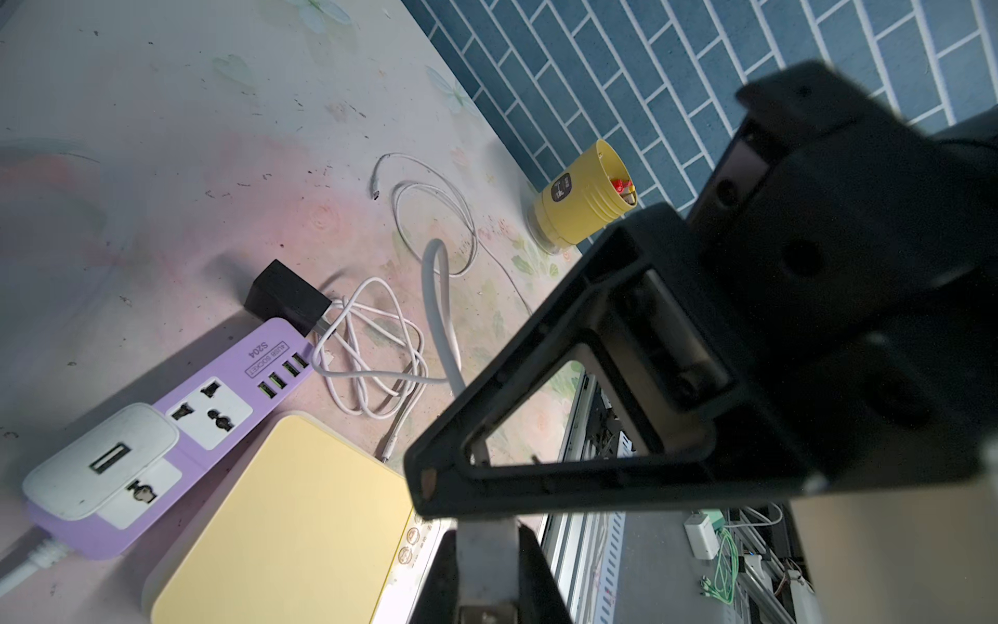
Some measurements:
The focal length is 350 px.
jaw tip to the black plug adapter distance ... 23.9 centimeters
